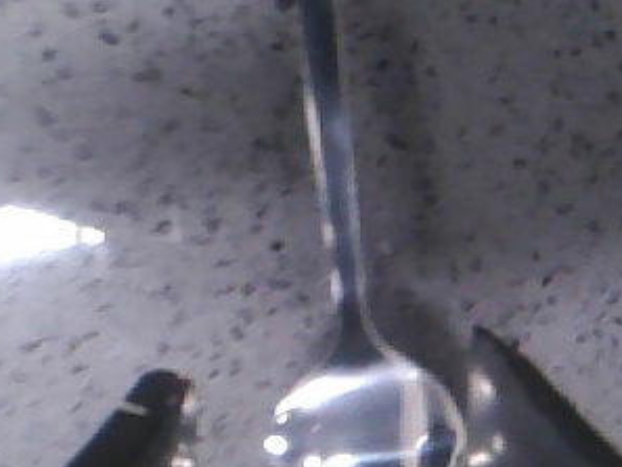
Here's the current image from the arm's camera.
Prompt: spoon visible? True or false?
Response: true

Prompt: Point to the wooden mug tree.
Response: I don't see any wooden mug tree in this image.

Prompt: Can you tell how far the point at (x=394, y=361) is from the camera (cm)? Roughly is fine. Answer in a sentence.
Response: The distance between the lens and the point at (x=394, y=361) is 19 centimeters.

